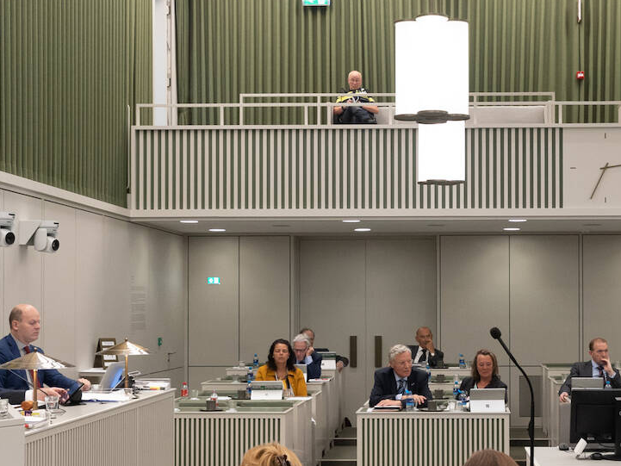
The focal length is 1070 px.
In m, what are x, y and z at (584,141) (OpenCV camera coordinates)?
(3.30, -1.10, 12.73)

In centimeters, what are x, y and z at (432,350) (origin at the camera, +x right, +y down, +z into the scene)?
(143, 137, 1239)

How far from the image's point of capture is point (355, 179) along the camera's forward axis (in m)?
12.9

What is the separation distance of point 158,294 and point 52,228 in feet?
14.0

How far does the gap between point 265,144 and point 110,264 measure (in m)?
2.37

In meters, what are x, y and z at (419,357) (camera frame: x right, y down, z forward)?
(1.24, 1.40, 11.99)

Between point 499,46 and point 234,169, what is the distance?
464 centimetres

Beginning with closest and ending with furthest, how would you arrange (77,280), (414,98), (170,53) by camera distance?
(414,98) → (77,280) → (170,53)

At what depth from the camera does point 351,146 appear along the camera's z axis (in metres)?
12.9

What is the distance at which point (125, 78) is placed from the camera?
13279 mm

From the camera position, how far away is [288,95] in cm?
1419

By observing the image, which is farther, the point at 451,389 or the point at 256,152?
the point at 256,152

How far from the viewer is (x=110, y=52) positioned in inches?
499

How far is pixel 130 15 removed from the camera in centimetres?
1351

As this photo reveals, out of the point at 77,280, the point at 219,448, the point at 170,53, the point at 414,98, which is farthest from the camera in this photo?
the point at 170,53

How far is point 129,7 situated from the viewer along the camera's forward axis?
13.5 meters

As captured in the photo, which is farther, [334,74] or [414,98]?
[334,74]

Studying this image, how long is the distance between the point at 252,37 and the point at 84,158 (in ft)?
16.0

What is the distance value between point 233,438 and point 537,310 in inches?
261

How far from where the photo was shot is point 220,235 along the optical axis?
15544 millimetres

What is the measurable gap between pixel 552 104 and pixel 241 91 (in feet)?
16.2

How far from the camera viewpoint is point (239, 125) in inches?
522

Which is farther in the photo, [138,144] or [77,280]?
[138,144]
